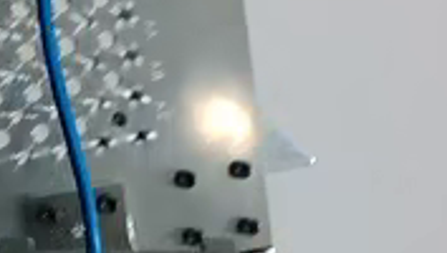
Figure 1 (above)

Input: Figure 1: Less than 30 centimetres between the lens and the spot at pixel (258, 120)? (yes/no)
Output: No.
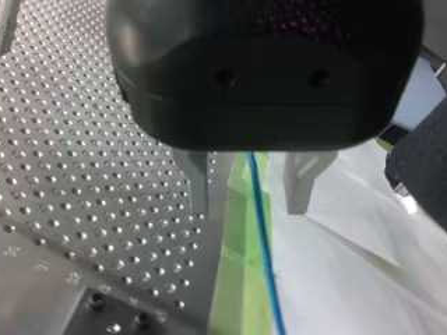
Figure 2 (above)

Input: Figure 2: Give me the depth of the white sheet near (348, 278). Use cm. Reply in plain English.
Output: Roughly 42.6 centimetres from the viewpoint.
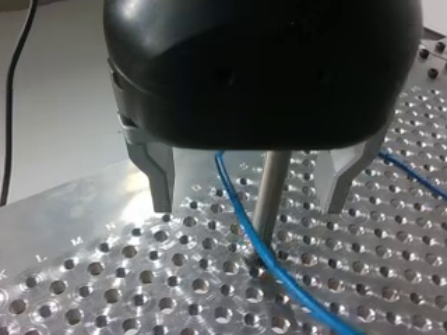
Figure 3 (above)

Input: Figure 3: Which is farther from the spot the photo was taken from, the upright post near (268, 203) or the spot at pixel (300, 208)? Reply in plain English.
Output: The spot at pixel (300, 208) lies farther out.
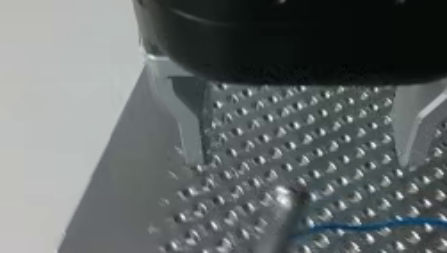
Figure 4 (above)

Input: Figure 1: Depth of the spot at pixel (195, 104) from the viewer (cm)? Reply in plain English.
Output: Estimated at 38.8 centimetres.
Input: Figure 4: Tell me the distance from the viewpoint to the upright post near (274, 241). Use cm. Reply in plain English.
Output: I'd say 19.0 centimetres.
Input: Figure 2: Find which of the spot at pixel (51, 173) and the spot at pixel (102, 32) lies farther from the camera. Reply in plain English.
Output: My answer is the spot at pixel (102, 32).
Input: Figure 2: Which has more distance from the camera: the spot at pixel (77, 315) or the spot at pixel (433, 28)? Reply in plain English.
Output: The spot at pixel (433, 28).
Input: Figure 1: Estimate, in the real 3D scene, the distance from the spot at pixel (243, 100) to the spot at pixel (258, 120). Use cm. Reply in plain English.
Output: Close to 1.3 centimetres.
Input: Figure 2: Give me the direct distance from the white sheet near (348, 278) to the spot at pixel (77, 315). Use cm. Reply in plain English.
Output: Around 28.2 centimetres, point to point.
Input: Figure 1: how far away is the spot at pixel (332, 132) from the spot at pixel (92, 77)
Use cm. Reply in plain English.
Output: Roughly 14.0 centimetres in a straight line.
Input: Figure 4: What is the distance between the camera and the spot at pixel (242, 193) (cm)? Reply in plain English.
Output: 35.8 centimetres from the camera.
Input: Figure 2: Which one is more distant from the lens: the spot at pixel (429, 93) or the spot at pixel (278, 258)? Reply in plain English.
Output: I think the spot at pixel (429, 93).
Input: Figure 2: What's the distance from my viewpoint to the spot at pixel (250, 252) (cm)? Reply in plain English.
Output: Roughly 37.1 centimetres.
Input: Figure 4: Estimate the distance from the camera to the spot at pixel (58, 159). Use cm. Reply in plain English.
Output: Depth: 37.1 centimetres.
